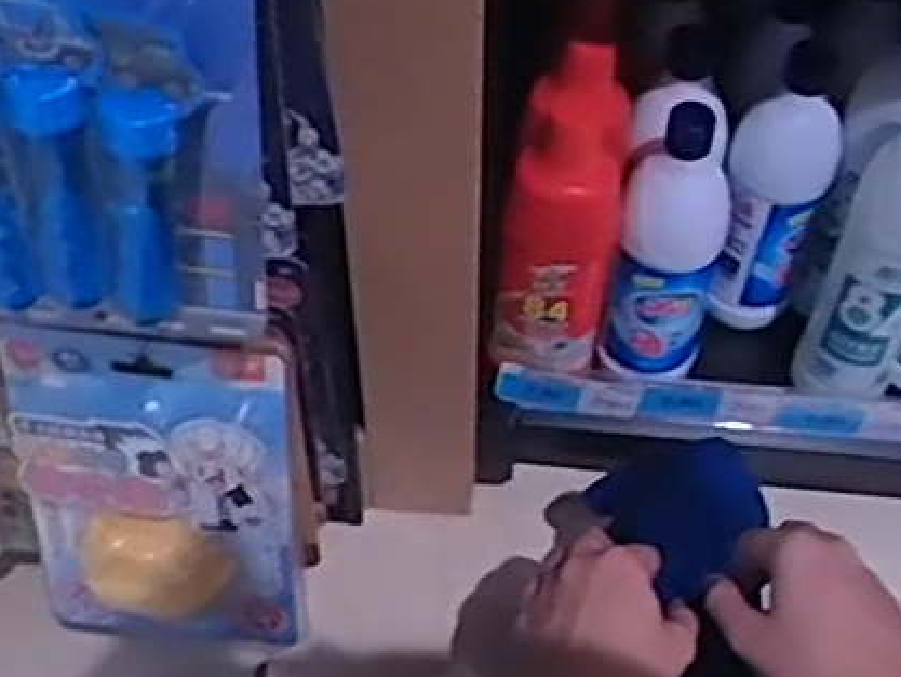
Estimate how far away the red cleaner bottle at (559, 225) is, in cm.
75.6
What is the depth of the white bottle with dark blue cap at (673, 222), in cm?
76.5
